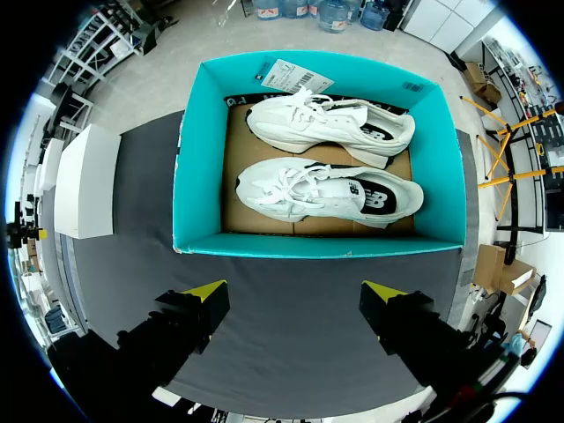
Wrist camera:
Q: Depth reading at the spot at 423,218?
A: Somewhere near 29.6 cm.
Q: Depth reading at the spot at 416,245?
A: Somewhere near 21.6 cm.
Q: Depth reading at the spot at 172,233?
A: Somewhere near 34.3 cm.
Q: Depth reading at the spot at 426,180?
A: Somewhere near 28.0 cm.
